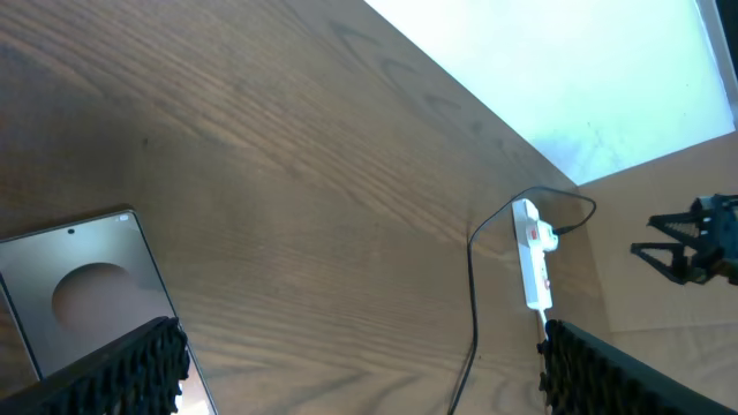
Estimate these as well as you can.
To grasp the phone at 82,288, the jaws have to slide left.
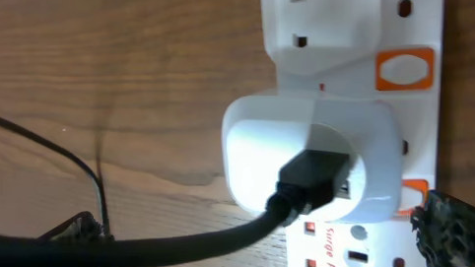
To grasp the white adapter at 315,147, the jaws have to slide right.
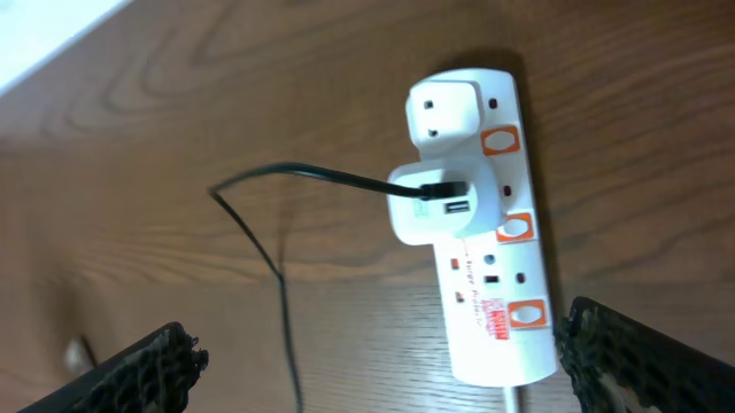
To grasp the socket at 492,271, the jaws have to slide right.
